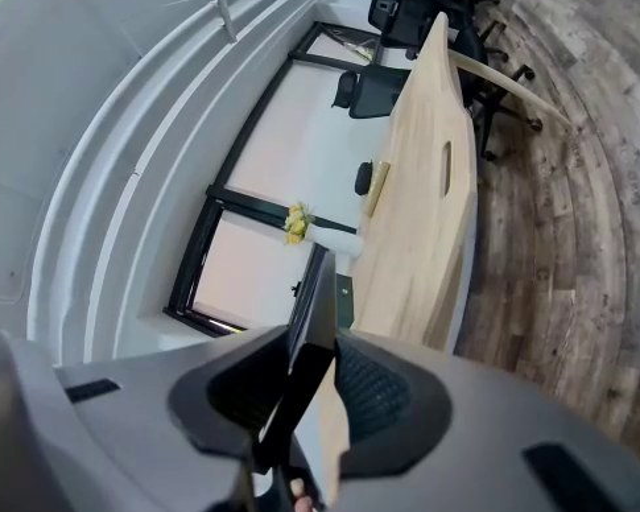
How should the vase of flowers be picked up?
Grip the body of the vase gently and keep it upright, without squeezing the blooms.
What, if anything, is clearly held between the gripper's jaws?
Nothing clearly visible
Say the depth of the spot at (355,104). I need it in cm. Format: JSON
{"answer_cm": 114.2}
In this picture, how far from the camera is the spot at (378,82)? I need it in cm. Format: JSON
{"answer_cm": 107.9}
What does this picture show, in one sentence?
A sideways wide-angle view past a gripper shows a light wooden table, black office chairs, yellow flowers in a white vase, and dark-framed windows in a room with a wood-look floor.
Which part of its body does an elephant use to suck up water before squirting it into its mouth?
An elephant uses its trunk.
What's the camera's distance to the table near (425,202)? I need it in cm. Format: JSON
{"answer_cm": 35.3}
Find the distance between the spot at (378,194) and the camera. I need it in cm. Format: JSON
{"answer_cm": 73.7}
